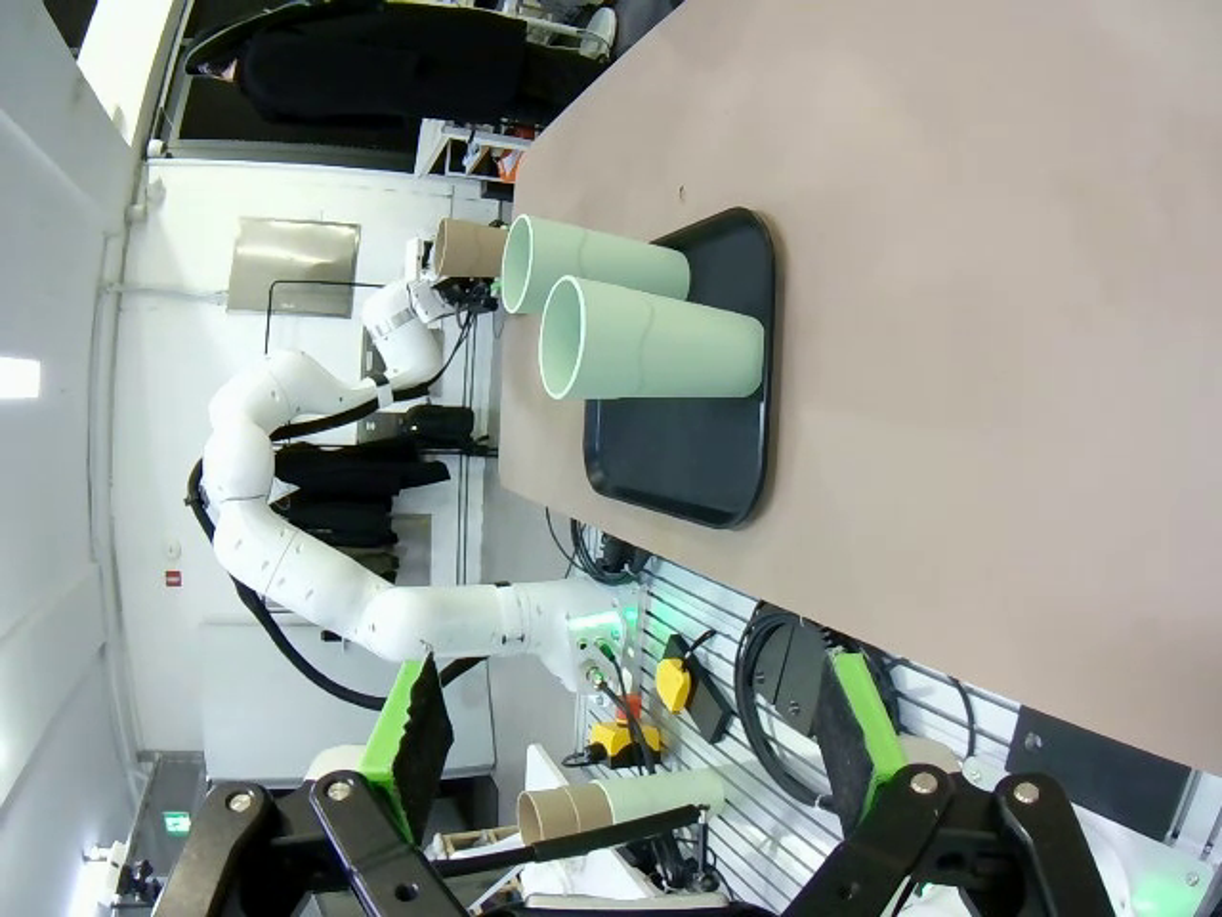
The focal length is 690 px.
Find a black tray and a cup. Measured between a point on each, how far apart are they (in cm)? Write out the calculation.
Black tray: at (676, 457), depth ~ 64.2 cm
Cup: at (545, 249), depth ~ 54.5 cm
Gap across the image ~ 20.4 cm
Depth gap = 64.2 - 54.5 = 9.7 cm
Total distance = sqrt(gap across the image**2 + depth gap**2) = sqrt(20.4**2 + 9.7**2) = 22.6 cm
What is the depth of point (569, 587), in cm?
105.6
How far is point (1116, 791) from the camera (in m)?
0.35
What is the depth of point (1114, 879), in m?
0.33
